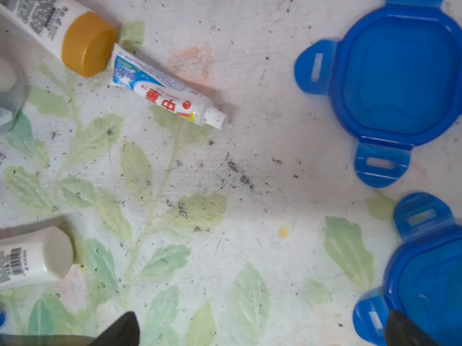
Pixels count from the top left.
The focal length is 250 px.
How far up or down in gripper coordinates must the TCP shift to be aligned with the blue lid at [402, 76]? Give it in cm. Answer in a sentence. The gripper's vertical error to the blue lid at [402, 76], expressed in its own frame, is 7.3 cm up.
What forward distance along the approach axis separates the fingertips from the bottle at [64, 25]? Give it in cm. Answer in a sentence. Projected onto the approach axis, the distance from the fingertips to the bottle at [64, 25] comes to 13.6 cm.
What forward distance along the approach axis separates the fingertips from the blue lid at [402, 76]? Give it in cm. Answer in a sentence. Projected onto the approach axis, the distance from the fingertips to the blue lid at [402, 76] comes to 11.0 cm.
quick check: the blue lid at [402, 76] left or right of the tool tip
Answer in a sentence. In this image, the blue lid at [402, 76] sits on the gripper's right.
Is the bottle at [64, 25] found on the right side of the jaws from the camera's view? no
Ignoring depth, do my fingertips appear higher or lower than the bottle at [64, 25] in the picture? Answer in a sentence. In the picture, the fingertips appear lower than the bottle at [64, 25].
